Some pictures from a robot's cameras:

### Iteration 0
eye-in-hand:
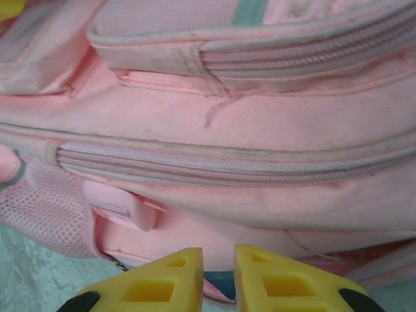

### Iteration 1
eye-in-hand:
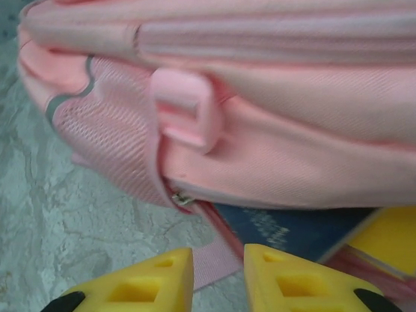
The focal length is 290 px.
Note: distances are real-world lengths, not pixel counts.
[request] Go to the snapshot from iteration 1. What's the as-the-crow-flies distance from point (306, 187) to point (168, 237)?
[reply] 13.3 centimetres
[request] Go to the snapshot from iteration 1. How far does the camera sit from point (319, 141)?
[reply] 10.1 centimetres
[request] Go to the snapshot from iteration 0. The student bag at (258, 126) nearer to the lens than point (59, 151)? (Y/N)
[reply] Y
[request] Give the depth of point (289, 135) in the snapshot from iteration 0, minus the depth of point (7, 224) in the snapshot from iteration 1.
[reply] -15.1 centimetres
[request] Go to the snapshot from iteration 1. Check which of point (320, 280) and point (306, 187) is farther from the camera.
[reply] point (306, 187)
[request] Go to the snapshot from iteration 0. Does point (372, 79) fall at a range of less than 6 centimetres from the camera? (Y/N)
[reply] N
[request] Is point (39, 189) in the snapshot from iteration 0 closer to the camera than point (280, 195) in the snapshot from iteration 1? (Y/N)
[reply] N
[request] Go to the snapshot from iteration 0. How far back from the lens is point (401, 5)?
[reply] 7.9 centimetres
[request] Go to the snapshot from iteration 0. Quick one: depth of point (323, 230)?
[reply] 11.6 centimetres
